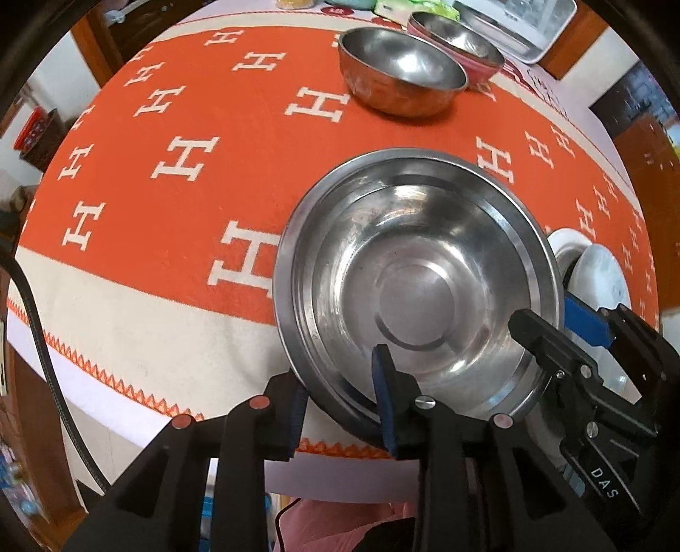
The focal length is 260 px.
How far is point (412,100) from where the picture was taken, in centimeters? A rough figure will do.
15 cm
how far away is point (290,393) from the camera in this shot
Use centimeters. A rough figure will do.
9 cm
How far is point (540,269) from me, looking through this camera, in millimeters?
120 mm
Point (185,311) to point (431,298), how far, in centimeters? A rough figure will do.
15 cm
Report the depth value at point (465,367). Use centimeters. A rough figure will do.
14 cm
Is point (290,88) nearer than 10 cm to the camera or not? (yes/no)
No
